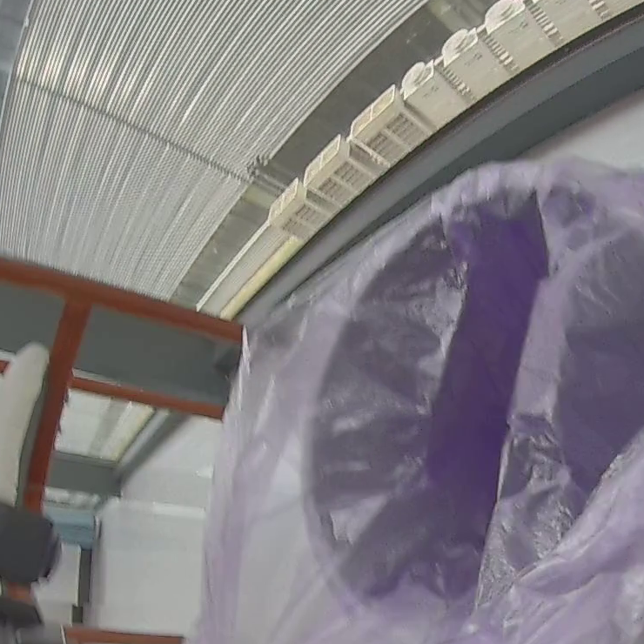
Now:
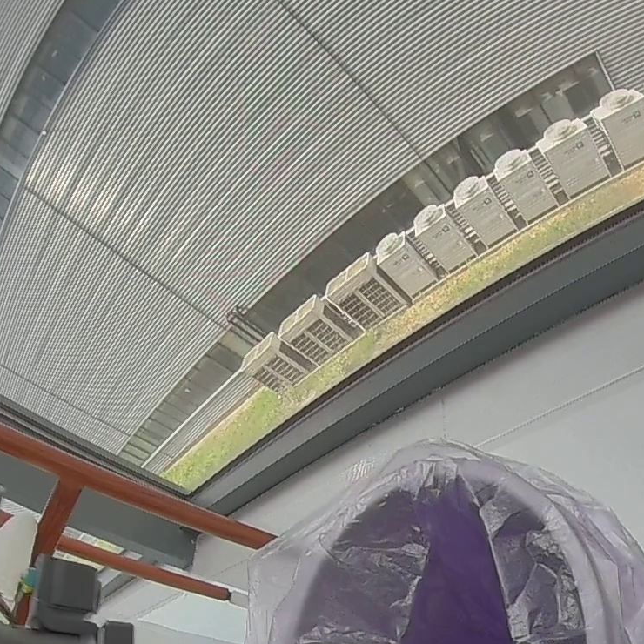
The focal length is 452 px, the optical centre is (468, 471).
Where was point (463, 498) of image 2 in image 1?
[504, 215]
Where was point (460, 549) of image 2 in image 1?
[511, 291]
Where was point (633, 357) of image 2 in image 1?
out of view
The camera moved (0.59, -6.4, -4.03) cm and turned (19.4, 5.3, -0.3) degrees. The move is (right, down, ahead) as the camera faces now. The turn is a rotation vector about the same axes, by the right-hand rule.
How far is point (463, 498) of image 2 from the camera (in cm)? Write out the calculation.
Match in image 1: (504, 215)
Lens distortion: too large to triangulate
Estimated depth ≈ 26.7 cm
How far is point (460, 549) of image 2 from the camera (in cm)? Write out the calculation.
Match in image 1: (511, 291)
Lens distortion: too large to triangulate
Estimated depth ≈ 29.1 cm
